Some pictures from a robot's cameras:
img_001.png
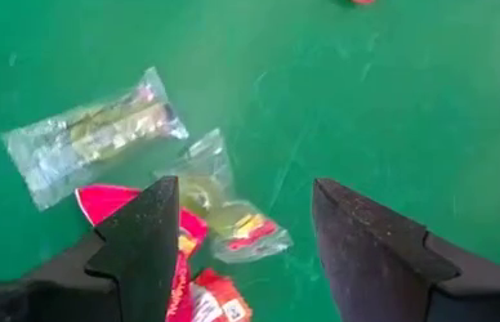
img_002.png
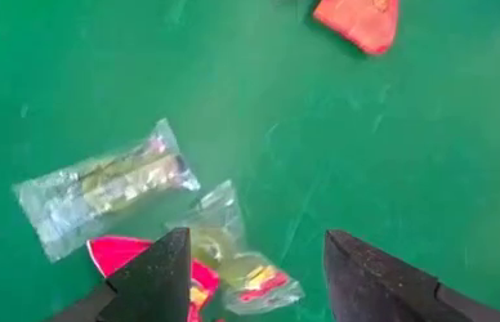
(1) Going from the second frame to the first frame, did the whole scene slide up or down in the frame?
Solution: up
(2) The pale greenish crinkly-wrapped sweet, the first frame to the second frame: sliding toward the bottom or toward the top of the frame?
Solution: toward the bottom
